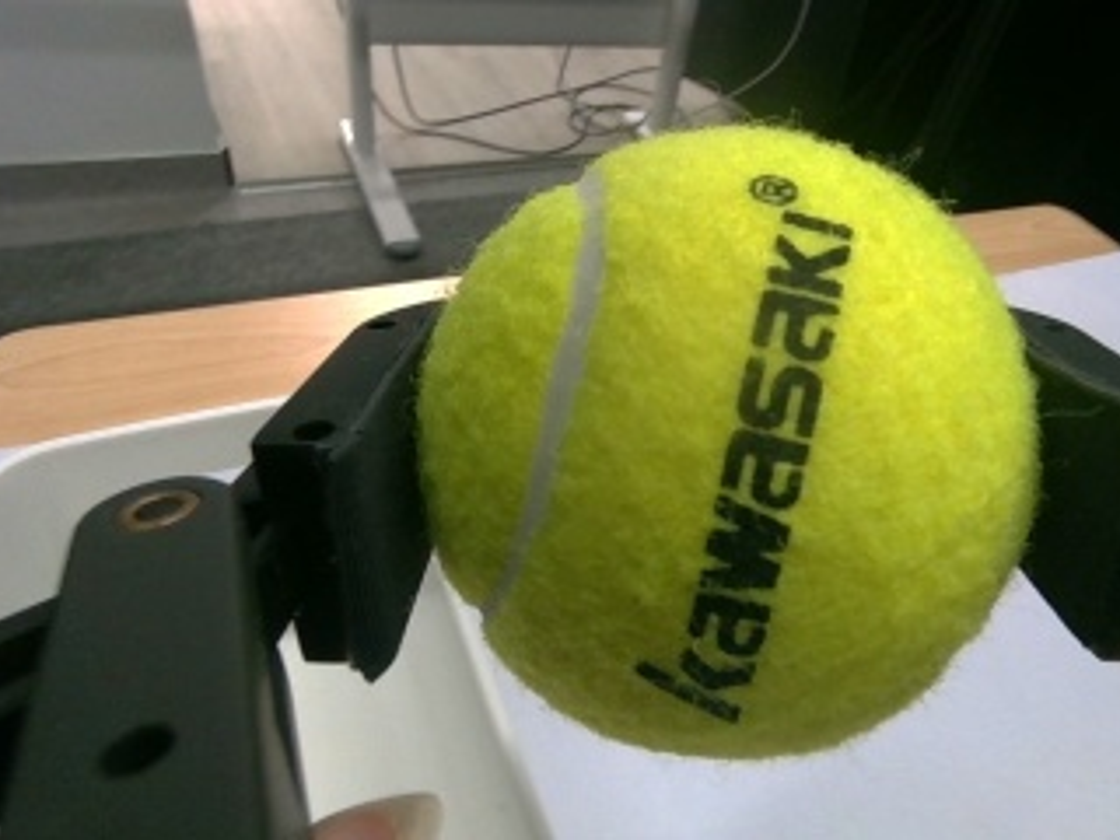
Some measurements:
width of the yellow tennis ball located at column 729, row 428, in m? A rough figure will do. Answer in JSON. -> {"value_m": 0.07}
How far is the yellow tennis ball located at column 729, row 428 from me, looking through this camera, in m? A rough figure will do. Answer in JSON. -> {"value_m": 0.07}
